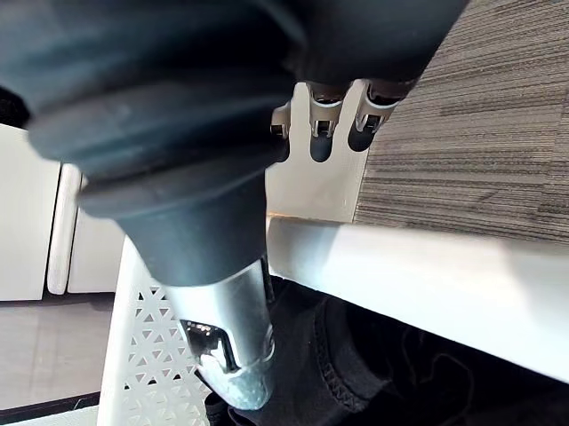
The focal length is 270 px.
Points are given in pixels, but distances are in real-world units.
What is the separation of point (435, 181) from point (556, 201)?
210 millimetres

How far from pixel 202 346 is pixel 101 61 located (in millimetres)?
59

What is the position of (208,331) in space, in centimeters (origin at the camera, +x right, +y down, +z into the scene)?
(-1.6, 2.5, 6.2)

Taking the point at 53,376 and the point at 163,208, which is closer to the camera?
the point at 163,208

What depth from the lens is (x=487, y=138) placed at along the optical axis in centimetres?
55.0

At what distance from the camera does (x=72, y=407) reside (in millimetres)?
228

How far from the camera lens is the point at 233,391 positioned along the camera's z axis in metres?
0.07

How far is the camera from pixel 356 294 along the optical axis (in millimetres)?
85

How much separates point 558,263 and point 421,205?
2.128ft

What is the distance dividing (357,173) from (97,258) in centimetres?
59.6

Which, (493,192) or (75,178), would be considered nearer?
(75,178)

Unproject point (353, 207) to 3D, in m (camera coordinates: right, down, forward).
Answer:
(0.198, -0.041, 0.697)

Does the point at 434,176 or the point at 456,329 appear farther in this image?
the point at 434,176

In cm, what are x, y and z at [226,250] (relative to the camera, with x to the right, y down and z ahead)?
(-1.0, 0.6, 5.4)

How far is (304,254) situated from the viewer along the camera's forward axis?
9.6 cm

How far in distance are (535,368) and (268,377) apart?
2.73 inches

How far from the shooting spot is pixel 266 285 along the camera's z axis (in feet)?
0.23

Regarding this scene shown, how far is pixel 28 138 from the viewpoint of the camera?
1.65 inches

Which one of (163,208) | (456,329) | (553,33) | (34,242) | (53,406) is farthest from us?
(553,33)

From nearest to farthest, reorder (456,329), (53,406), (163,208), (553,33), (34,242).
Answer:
(163,208) < (456,329) < (53,406) < (34,242) < (553,33)

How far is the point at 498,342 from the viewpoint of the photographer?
67 mm

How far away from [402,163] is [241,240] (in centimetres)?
73.1

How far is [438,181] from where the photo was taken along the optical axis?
0.61 metres
